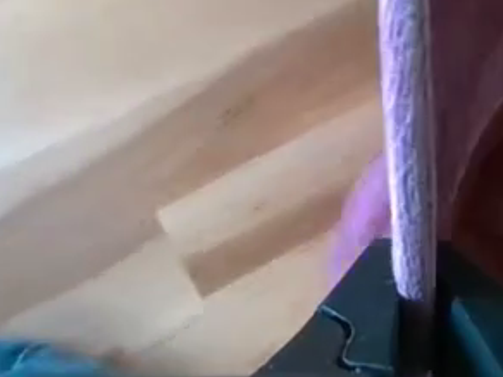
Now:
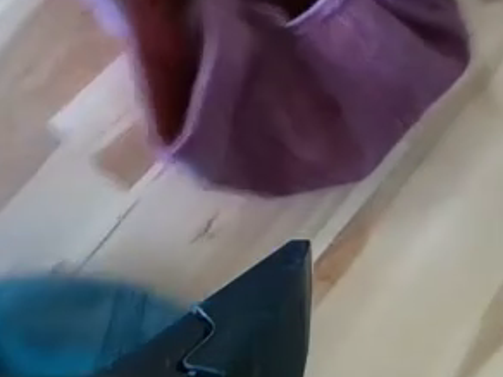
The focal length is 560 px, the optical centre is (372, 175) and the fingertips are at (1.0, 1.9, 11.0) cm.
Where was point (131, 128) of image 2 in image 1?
[229, 241]
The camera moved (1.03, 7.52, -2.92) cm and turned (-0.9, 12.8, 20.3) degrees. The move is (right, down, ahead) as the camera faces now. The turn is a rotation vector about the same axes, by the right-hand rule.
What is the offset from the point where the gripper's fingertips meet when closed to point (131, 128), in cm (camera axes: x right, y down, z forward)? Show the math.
Match in image 1: (229, 241)
Lens distortion: small
Without the rotation = (229, 241) rotated by (0.9, -12.8, -20.3) degrees = (123, 309)
Parallax in y = 309 - 128 = 181 px
Pixels from centre = 309 - 175 = 134 px
Depth = (focal length * move down - pixels from centre * move ahead) / parallax = (560 * 7.52 - 134 * (-2.92)) / 181 = (4211.2 - (-391.28)) / 181 = 4602.48 / 181 = 25.4 cm
Right of the camera = (x - centre x) * depth / focal length = (131 - 372) * 25.4 / 560 = -10.9 cm
Down from the camera = (y - centre y) * depth / focal length = (128 - 175) * 25.4 / 560 = -2.1 cm
Offset = (right, down, depth) - fingertips = (-10.9, -2.1, 25.4) - (1.0, 1.9, 11.0) = (-11.9, -4.0, 14.4) cm
Between the fingers? no
